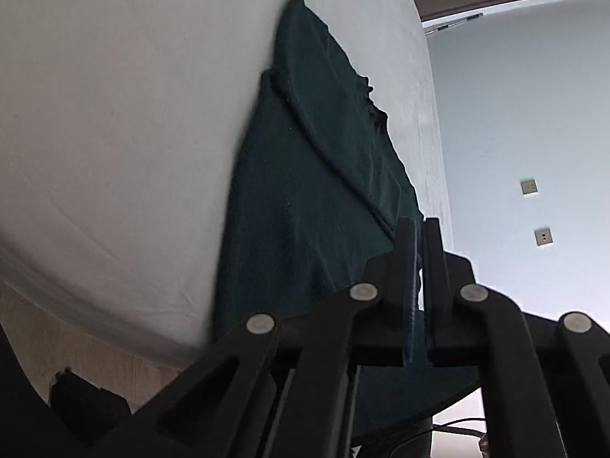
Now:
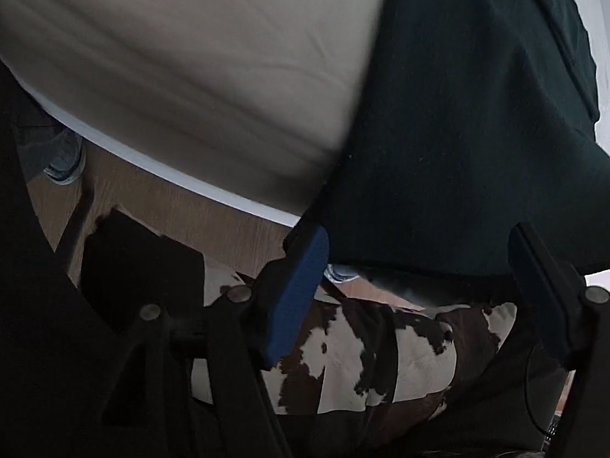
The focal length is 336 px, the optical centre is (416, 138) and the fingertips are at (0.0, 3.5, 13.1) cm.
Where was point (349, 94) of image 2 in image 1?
[206, 320]
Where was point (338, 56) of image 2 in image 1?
[197, 301]
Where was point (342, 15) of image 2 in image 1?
[197, 276]
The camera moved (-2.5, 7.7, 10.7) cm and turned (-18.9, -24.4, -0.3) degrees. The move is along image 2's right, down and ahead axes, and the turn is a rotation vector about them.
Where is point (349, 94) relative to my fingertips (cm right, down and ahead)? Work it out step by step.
In image 1: (206, 320)
Lens distortion: too large to triangulate
Depth: about 15.0 cm
Right of the camera = (x - centre x) * depth / focal length = (349 - 416) * 15.0 / 336 = -3.0 cm
Down from the camera = (y - centre y) * depth / focal length = (94 - 138) * 15.0 / 336 = -2.0 cm
Offset = (right, down, depth) - fingertips = (-3.0, -2.0, 15.0) - (0.0, 3.5, 13.1) = (-3.0, -5.5, 1.9) cm
If I closed now, would that point be between the fingertips? no
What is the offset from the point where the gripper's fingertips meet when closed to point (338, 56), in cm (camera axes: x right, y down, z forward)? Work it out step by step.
In image 1: (197, 301)
Lens distortion: too large to triangulate
Depth: about 14.2 cm
Right of the camera: about -3.4 cm
Down from the camera: about -3.6 cm
Offset = (right, down, depth) - fingertips = (-3.4, -3.6, 14.2) - (0.0, 3.5, 13.1) = (-3.4, -7.1, 1.1) cm
If I closed now, would that point be between the fingertips? no
